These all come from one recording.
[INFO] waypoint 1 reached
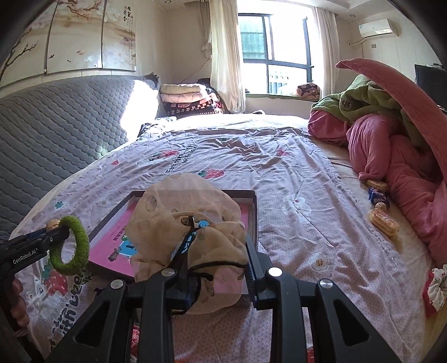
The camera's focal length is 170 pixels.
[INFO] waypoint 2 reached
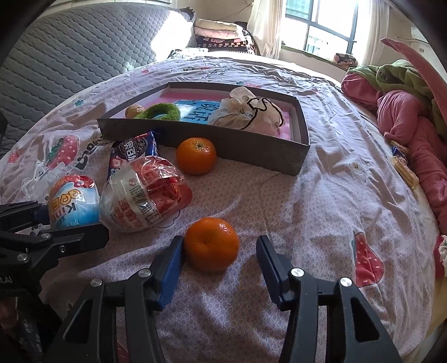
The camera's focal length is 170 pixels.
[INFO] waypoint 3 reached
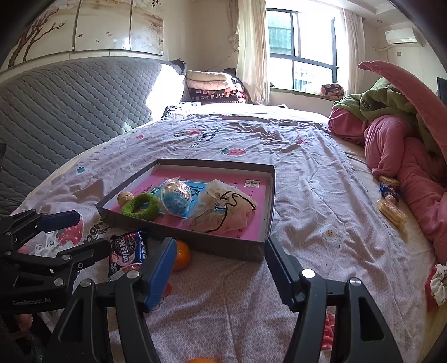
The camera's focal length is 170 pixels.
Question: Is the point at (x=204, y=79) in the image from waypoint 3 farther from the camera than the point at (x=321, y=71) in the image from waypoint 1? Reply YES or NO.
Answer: NO

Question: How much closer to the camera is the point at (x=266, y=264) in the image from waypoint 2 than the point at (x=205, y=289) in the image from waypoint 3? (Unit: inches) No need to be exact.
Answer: 3

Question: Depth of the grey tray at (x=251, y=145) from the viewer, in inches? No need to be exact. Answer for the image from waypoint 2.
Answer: 7

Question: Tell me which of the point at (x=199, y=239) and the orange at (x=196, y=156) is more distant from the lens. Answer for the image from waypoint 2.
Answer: orange at (x=196, y=156)

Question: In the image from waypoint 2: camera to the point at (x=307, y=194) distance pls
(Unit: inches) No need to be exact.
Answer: 6

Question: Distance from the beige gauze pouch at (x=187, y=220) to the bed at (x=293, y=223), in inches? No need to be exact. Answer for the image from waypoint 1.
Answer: 9

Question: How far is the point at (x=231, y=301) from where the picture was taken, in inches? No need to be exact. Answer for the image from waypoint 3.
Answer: 6

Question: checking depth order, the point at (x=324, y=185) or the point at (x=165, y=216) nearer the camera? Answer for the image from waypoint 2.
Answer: point at (x=165, y=216)

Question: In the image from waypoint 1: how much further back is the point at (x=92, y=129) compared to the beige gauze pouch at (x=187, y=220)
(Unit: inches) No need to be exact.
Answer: 26

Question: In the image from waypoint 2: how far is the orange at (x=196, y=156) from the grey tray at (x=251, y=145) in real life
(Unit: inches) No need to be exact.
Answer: 2

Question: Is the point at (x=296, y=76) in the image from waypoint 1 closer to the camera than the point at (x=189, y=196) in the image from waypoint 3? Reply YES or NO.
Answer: NO

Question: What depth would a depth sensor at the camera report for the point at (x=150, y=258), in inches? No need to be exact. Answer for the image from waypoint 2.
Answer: 4

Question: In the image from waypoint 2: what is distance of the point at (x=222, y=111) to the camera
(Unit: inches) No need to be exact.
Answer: 8

